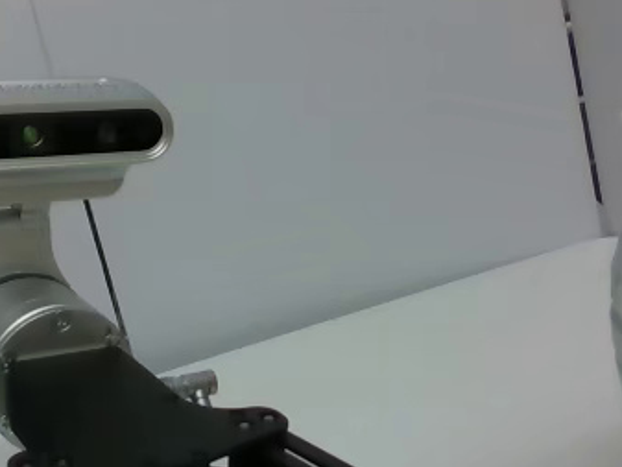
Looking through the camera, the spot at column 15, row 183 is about 0.38 meters away.
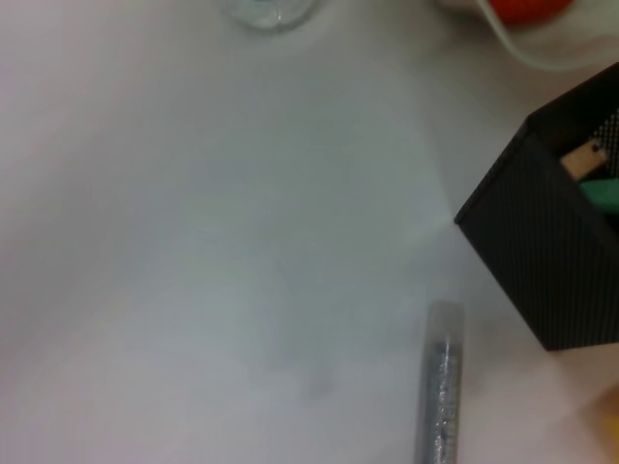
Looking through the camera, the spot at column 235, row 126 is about 0.29 meters away.
